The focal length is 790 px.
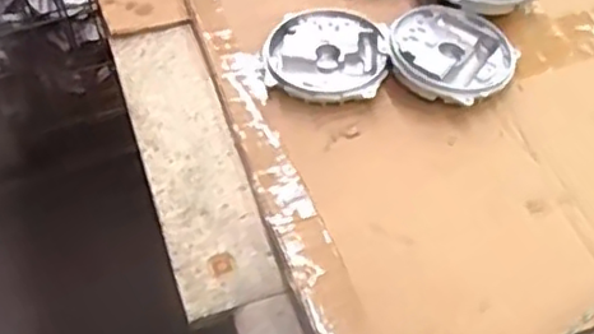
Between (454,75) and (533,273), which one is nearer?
(533,273)

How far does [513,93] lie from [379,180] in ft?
0.492

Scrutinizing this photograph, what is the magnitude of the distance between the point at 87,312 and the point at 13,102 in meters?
0.411

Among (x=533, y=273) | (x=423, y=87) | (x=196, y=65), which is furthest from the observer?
(x=196, y=65)

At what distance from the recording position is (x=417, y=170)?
24.55 inches

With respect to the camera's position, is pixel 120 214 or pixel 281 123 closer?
pixel 281 123

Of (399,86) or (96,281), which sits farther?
(96,281)

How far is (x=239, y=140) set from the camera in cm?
65.9

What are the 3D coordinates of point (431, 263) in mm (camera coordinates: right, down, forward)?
(98, 70, 569)

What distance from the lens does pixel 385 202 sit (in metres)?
0.605

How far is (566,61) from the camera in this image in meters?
0.697

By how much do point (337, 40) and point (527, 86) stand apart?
0.171 m

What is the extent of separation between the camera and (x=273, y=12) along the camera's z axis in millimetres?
746

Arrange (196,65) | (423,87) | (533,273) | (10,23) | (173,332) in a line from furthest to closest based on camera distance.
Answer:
(173,332) > (10,23) > (196,65) > (423,87) > (533,273)

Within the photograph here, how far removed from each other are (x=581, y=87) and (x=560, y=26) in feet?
0.272

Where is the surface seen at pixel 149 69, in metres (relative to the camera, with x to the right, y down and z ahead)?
(-0.134, -0.089, 0.721)

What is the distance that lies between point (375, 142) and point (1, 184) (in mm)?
1009

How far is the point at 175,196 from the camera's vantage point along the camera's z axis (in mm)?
622

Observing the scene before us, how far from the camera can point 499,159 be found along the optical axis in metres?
0.630

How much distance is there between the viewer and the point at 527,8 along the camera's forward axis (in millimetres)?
747

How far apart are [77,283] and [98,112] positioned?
0.326 metres

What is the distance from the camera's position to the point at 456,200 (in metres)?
0.605

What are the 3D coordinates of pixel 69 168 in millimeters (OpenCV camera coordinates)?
(-422, 4, 1468)
